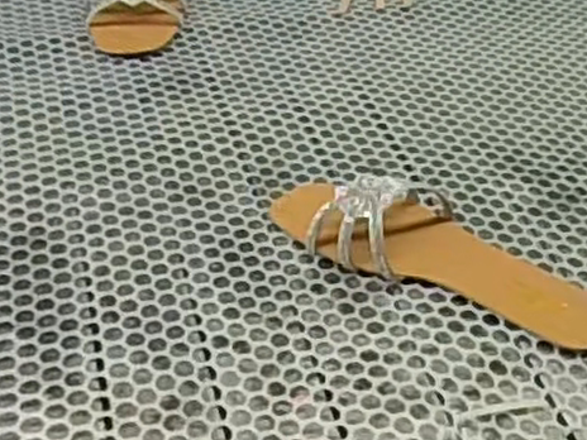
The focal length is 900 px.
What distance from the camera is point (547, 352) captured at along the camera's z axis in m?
0.589

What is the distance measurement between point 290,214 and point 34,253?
0.606 feet

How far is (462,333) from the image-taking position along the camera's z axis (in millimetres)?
596

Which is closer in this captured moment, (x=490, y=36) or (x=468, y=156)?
(x=468, y=156)

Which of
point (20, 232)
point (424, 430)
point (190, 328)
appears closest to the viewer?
point (424, 430)

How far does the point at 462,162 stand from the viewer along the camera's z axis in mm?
748

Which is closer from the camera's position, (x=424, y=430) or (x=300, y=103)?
(x=424, y=430)

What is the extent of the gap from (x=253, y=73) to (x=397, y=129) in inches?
6.03

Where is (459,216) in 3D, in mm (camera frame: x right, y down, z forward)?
(128, -2, 691)

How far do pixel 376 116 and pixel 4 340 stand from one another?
367 millimetres

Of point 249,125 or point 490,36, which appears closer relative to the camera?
point 249,125

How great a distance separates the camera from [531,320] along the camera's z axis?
0.609m

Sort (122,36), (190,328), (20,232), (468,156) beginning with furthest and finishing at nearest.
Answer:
(122,36) → (468,156) → (20,232) → (190,328)

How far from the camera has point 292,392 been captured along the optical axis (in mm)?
561

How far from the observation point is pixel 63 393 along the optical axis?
55.3 cm

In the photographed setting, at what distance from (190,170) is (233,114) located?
0.084 metres

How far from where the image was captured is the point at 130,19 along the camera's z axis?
0.870 meters

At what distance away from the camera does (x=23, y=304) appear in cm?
60.9

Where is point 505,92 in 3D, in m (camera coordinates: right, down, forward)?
(0.200, -0.120, 0.837)

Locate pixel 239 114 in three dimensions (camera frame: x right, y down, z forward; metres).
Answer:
(-0.047, -0.092, 0.785)

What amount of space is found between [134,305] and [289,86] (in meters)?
0.296

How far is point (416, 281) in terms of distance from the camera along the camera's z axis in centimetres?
63.6

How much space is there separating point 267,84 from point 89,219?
0.231 m
